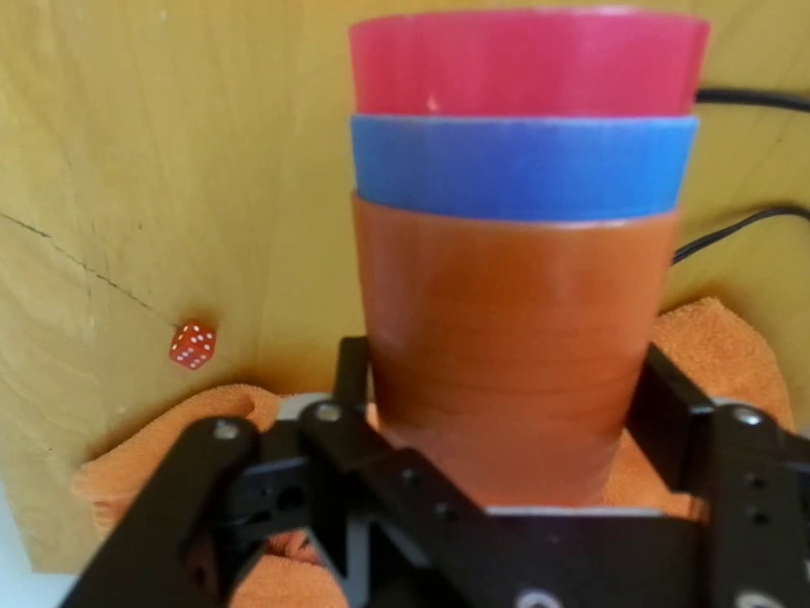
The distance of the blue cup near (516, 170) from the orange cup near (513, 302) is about one inch.
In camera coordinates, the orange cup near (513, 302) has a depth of four inches.
